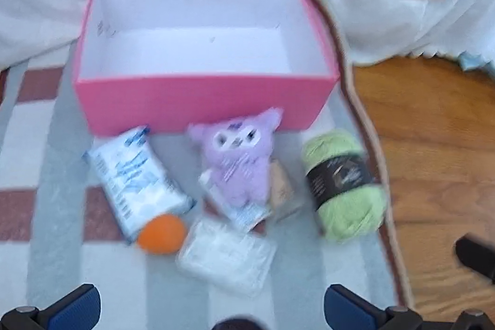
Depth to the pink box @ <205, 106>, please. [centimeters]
Looks like 37.8 centimeters.
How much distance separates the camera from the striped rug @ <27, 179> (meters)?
That's 0.390 meters.
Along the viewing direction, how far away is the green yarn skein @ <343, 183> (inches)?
13.6 inches or so.
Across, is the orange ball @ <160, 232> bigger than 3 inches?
nope
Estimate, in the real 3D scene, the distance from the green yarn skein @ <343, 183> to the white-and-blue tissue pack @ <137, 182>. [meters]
About 0.221 meters.
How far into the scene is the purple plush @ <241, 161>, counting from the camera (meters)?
Approximately 0.359 meters.
